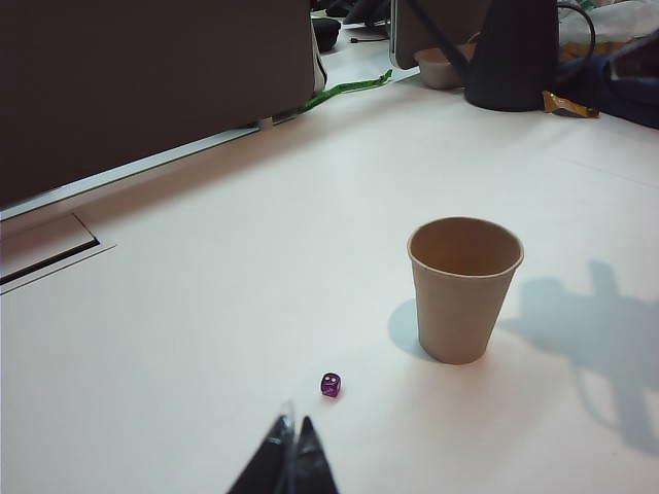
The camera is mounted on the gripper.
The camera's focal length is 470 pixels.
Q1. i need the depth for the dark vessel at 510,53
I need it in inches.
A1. Approximately 28.9 inches.

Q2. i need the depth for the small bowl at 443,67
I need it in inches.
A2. Approximately 33.3 inches.

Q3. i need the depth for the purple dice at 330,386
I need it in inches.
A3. Approximately 13.1 inches.

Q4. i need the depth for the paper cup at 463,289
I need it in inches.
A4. Approximately 11.7 inches.

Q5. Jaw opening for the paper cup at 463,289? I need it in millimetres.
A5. Approximately 65 millimetres.

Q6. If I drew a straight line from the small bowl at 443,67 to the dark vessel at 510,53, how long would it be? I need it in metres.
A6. Approximately 0.140 metres.

